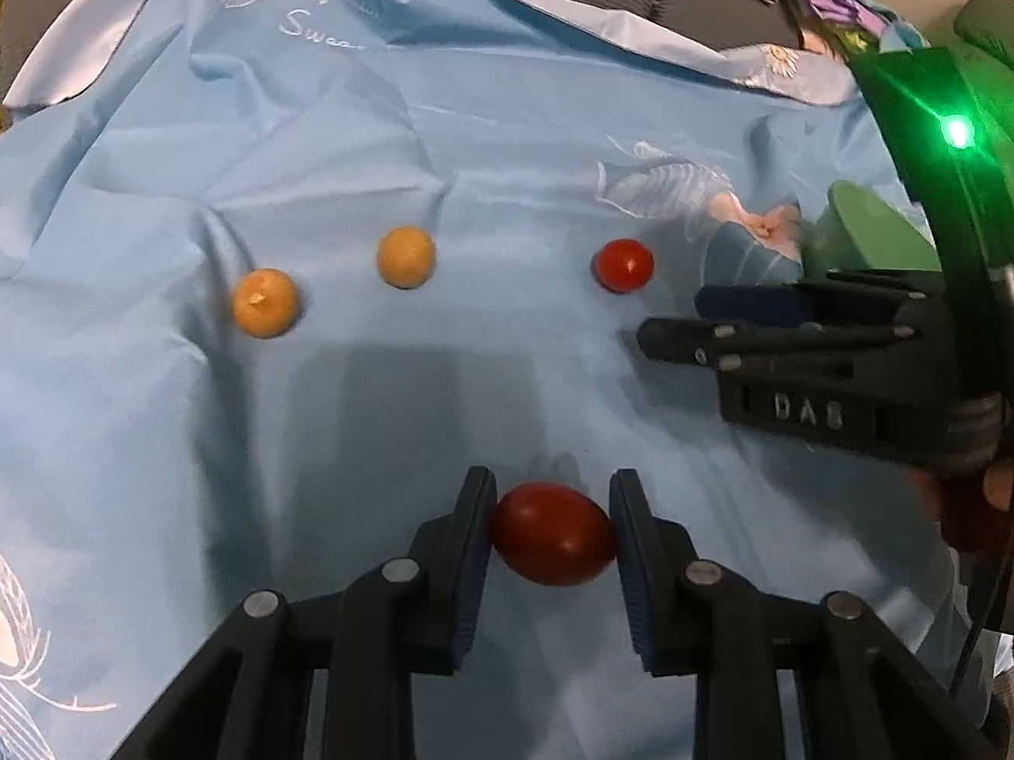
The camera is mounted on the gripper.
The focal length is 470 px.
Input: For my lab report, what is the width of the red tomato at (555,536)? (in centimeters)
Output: 3.0 centimeters
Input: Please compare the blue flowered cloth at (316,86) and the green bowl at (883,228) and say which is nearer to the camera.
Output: the blue flowered cloth
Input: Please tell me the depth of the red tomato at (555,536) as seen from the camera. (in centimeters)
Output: 10.1 centimeters
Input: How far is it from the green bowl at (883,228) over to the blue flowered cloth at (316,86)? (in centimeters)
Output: 42.7 centimeters
